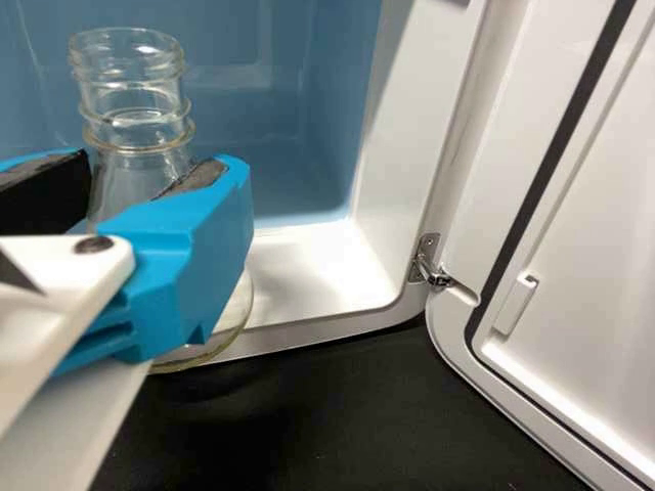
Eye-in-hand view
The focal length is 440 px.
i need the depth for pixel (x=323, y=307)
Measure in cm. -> Estimated at 24.9 cm.
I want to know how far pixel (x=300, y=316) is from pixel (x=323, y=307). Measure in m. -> Somewhere around 0.015 m.
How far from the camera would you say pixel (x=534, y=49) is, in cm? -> Somewhere near 16.4 cm.
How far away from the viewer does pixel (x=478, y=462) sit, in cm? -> The depth is 21.9 cm.
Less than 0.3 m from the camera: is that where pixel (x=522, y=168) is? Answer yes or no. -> yes
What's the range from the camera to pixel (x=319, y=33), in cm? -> About 31.9 cm.
